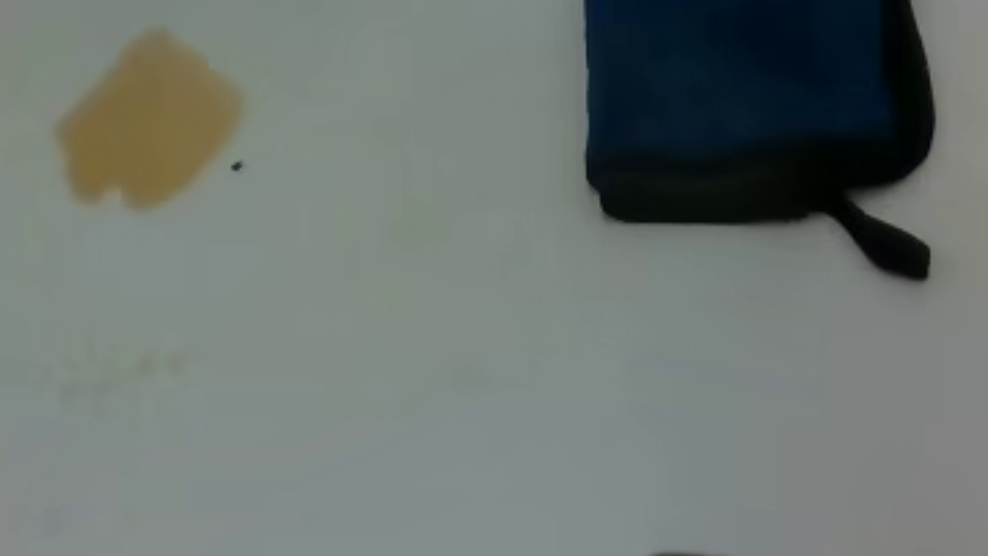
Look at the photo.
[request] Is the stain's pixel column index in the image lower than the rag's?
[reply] yes
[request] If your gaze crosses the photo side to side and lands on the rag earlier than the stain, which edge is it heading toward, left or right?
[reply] left
